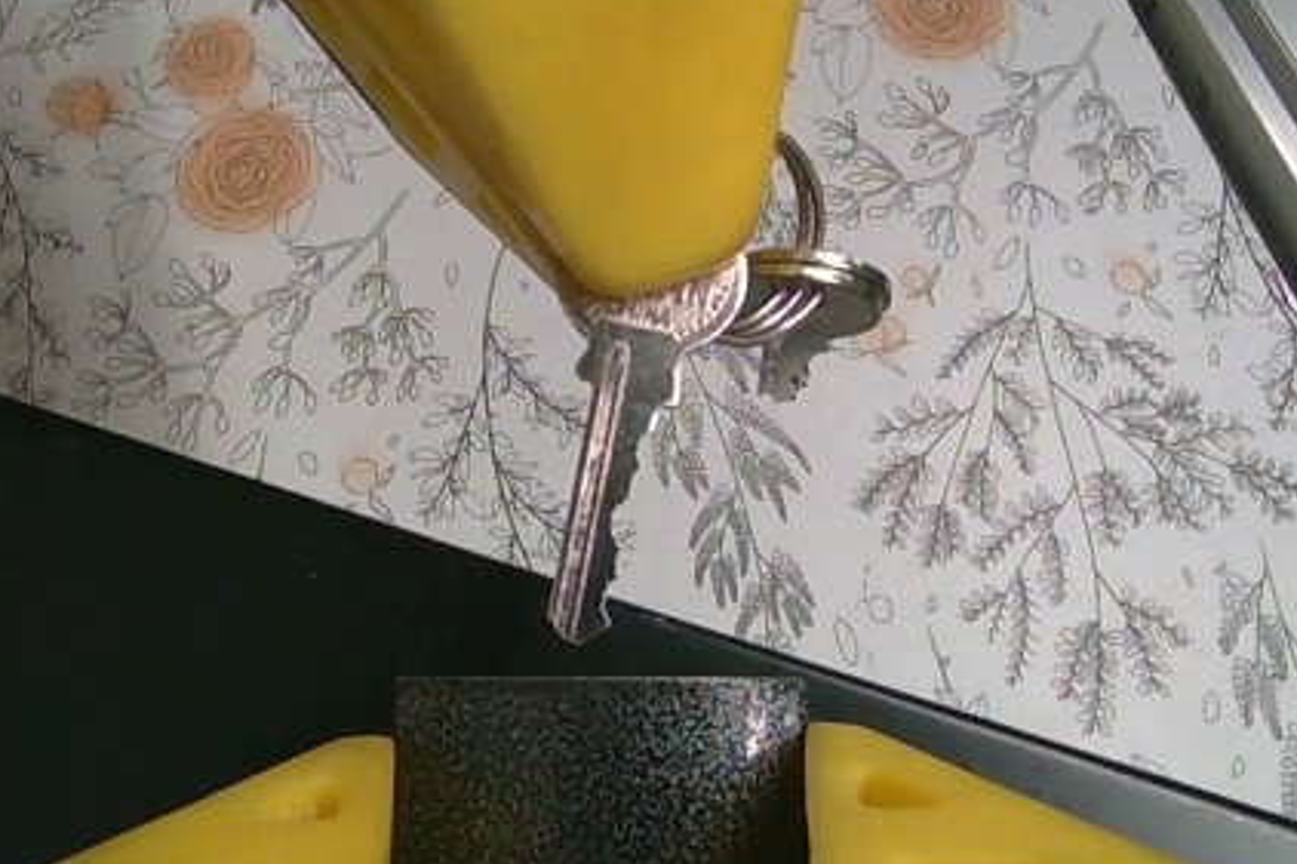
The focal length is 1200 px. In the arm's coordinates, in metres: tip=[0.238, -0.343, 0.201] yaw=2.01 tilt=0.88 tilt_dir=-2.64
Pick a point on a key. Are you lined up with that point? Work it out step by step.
Key: pixel (610, 447)
Where the gripper would land if it went straight down: (596, 797)
Offset right in the picture ~ 0.002 m
Offset up in the picture ~ 0.027 m
Picture right, in the arm's axes = (cos(yaw), sin(yaw)) = (cos(2.01), sin(2.01)) = (-0.425, 0.905)
Picture up, in the arm's axes = (-sin(yaw), cos(yaw)) = (-0.905, -0.425)
Move = offset right * picture right + offset up * picture up = 0.002 * (-0.425, 0.905) + 0.027 * (-0.905, -0.425) = (-0.025, -0.010) m
Target = tip + move = (0.238, -0.343) + (-0.025, -0.010) = (0.213, -0.353) m
Distance to move = sqrt((-0.025)**2 + (-0.010)**2) = 0.027 m
Lined up (within 0.02 m)? 0.027 >= 0.02, so no
